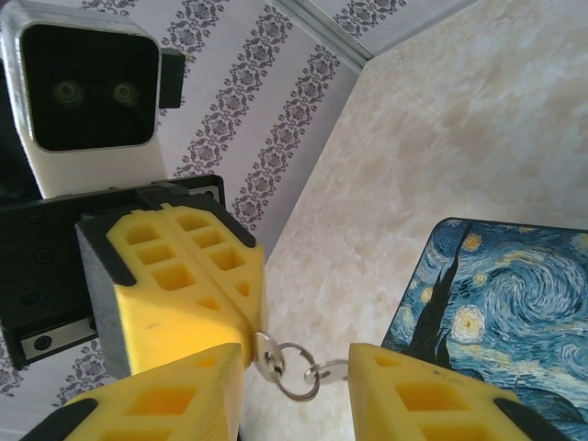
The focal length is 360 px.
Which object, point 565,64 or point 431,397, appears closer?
point 431,397

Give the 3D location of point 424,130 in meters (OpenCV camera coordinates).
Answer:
(0.173, -0.126, 0.481)

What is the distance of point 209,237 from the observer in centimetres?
12.9

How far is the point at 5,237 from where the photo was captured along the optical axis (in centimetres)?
11.9

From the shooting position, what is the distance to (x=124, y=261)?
0.355 feet

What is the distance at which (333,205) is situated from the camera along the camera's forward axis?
0.602m

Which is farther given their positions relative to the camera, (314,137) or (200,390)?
(314,137)

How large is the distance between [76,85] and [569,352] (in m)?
0.230

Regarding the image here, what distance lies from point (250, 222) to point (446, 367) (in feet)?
1.981

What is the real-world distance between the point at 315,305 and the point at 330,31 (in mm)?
596

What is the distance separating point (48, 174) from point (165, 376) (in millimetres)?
102

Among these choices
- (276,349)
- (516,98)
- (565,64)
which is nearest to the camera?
(276,349)

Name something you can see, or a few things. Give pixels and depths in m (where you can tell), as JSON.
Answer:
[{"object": "key", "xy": [267, 353], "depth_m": 0.101}, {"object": "thin ring", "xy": [296, 370]}]

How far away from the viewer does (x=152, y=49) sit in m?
0.128

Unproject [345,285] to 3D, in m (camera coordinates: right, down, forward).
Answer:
(0.067, 0.079, 0.471)

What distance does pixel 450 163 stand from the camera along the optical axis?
1.332ft

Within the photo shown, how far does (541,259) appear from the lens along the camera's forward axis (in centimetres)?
19.4

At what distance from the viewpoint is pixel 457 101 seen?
1.465ft
